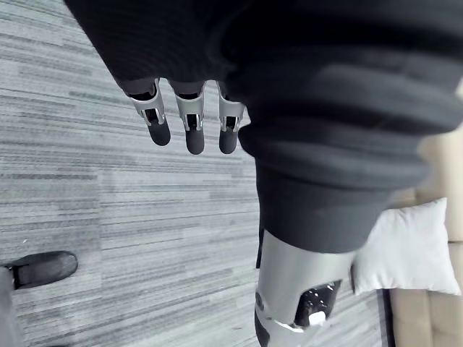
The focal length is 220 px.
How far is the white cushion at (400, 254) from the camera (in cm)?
108.6
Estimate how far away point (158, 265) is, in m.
0.598
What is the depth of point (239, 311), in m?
0.717
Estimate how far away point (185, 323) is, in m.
0.623
